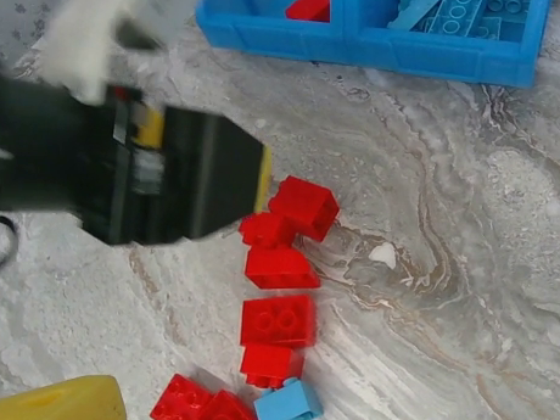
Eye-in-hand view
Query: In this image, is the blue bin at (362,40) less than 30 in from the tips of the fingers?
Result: Yes.
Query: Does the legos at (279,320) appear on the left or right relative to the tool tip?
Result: Confirmed: left.
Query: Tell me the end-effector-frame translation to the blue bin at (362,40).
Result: It's 0.9 cm to the right, 3.4 cm up and 34.3 cm forward in the gripper's frame.
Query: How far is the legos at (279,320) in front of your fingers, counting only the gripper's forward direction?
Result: Roughly 19.3 cm.
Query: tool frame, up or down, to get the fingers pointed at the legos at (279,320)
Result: In the tool frame, pointing straight at the legos at (279,320) requires the gripper to move down.
